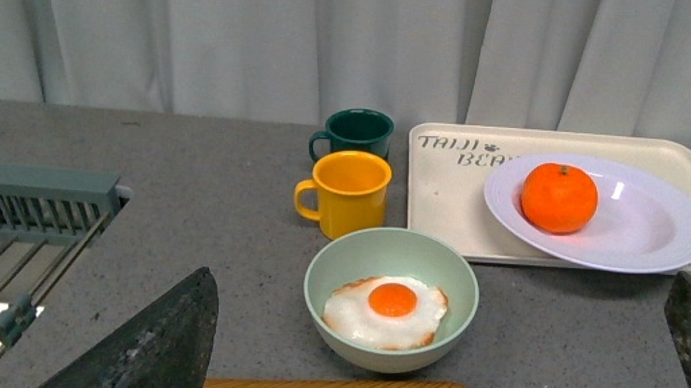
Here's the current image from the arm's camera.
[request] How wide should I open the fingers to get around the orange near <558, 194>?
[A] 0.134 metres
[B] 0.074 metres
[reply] [B]
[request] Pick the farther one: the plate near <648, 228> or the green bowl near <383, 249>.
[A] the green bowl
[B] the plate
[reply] [B]
